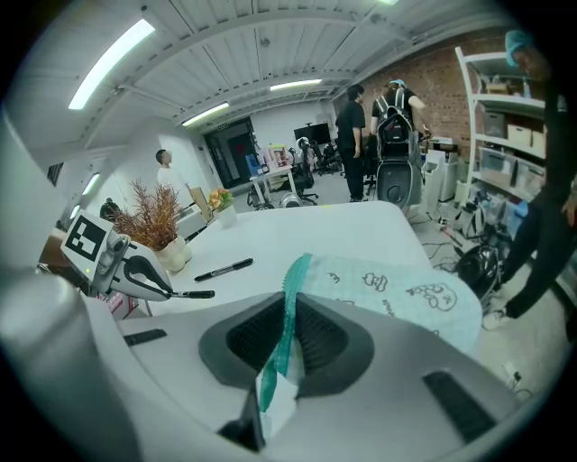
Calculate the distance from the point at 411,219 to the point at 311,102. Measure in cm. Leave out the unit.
487.0

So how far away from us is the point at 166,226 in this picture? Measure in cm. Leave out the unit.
28.8

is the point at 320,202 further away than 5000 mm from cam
No

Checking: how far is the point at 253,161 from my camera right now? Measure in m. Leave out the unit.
1.701

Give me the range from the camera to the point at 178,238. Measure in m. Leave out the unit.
0.331

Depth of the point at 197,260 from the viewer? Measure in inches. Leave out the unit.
13.7

